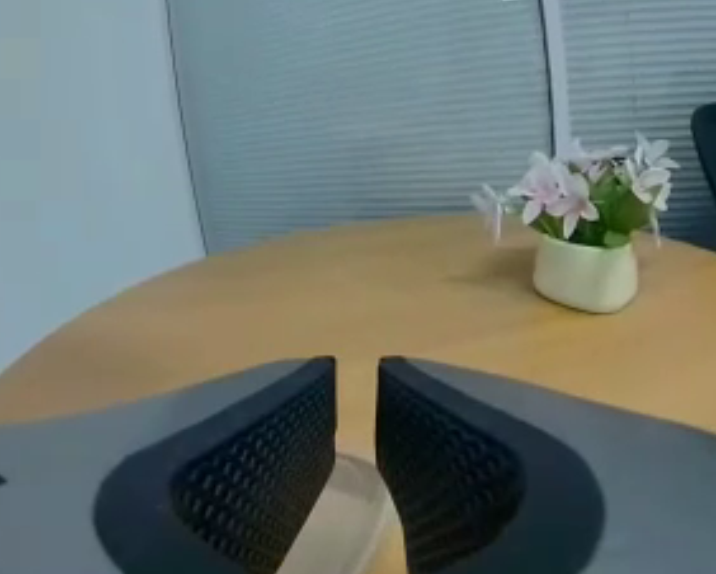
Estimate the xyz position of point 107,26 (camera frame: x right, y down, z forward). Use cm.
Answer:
(-79.8, -74.8, 87.5)

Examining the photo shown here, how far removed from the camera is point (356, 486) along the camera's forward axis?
0.27 metres

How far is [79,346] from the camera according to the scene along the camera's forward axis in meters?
0.46

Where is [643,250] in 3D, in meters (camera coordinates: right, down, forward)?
(0.435, -0.031, 0.516)

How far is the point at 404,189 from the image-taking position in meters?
0.88

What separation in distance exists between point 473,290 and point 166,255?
1.04 metres

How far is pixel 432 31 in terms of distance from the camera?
27.18 inches

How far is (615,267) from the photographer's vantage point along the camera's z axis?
0.38 m

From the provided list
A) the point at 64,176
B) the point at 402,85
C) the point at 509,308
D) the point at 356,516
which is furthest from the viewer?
the point at 64,176

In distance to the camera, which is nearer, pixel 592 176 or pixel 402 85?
pixel 592 176

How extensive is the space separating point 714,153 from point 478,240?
41.3 cm

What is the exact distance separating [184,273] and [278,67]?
0.57 metres

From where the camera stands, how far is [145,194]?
3.608ft

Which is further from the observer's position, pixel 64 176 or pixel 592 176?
pixel 64 176

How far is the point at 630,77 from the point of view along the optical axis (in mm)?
587

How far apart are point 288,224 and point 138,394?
2.433 feet

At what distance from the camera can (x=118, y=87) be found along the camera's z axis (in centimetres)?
95.1

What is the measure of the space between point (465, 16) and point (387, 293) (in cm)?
60.8

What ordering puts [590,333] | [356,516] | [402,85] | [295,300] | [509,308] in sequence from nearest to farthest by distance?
[356,516]
[590,333]
[509,308]
[295,300]
[402,85]

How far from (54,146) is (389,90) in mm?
926

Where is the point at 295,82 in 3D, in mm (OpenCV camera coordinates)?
(-161, -501, 856)

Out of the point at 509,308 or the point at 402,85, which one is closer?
the point at 509,308

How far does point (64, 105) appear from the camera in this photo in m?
0.84
